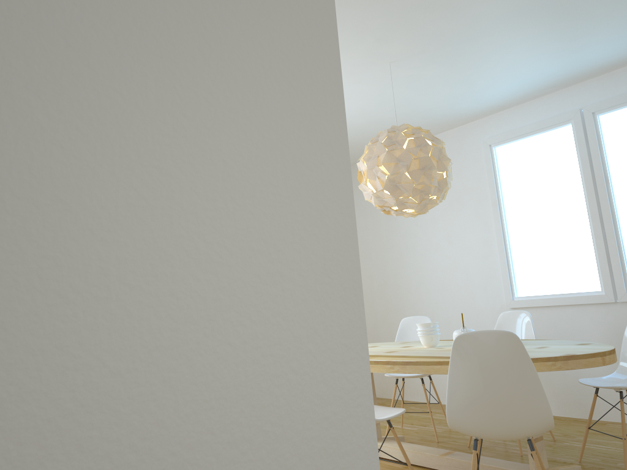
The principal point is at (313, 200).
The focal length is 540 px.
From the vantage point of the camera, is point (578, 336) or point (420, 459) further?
point (578, 336)

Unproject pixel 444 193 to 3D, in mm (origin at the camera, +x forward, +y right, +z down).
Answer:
(3596, 867, -51)

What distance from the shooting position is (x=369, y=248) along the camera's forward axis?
630 cm

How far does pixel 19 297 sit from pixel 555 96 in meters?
5.04

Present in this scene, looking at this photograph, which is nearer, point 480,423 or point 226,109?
point 226,109

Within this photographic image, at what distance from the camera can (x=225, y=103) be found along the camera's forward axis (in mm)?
371

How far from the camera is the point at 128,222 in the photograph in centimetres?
31

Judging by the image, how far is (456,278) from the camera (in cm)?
535

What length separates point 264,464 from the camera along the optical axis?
0.34 metres

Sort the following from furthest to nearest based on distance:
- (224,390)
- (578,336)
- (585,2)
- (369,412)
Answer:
1. (578,336)
2. (585,2)
3. (369,412)
4. (224,390)

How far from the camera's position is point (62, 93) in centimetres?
30

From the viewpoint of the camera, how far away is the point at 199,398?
32 cm

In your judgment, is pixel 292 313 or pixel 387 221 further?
pixel 387 221

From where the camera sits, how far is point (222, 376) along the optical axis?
13.0 inches

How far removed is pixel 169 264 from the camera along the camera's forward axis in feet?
1.06

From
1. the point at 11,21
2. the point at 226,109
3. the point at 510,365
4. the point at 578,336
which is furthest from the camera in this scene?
the point at 578,336

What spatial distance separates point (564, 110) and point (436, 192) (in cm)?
190

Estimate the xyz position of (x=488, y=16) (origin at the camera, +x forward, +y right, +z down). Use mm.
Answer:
(3317, 1074, -1127)

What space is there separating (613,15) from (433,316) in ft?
10.6

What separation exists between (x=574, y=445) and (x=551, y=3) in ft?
9.39

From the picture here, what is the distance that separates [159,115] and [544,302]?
4.82 m

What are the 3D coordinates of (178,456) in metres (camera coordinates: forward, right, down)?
(0.30, -0.08, 0.14)

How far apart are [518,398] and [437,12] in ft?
7.14
